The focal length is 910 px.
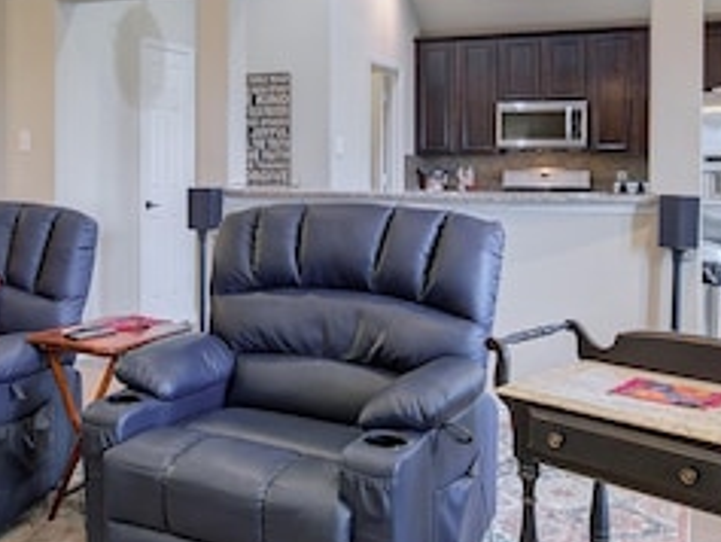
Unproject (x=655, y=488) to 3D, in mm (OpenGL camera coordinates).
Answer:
(645, -471, -2170)

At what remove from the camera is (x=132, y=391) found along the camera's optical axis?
2856mm

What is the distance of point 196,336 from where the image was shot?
310 cm

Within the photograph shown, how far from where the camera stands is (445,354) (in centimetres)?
286

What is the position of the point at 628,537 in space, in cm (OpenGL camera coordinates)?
(92, -91, -342)

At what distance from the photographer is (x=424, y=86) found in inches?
350

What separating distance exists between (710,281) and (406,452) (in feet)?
9.79

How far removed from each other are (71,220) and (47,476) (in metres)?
0.97

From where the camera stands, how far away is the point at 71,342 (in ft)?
10.2

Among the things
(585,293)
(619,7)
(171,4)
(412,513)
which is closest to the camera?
(412,513)

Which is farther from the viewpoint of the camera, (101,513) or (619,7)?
(619,7)

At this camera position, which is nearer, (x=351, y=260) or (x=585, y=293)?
(x=351, y=260)

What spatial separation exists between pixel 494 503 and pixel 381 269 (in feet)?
3.00

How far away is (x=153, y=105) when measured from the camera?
6348 millimetres

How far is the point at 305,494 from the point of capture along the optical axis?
2412 millimetres

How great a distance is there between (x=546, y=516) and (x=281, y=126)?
418cm

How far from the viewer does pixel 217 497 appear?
2.50 meters

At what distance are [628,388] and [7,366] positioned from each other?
196 centimetres

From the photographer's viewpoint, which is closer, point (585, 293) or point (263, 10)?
point (585, 293)

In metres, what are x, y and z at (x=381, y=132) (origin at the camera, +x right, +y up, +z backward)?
(0.17, 1.30, -8.32)

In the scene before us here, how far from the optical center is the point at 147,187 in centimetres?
629

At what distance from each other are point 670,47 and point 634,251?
921 mm

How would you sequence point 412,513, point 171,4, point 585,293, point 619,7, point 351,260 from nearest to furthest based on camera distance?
point 412,513, point 351,260, point 585,293, point 171,4, point 619,7
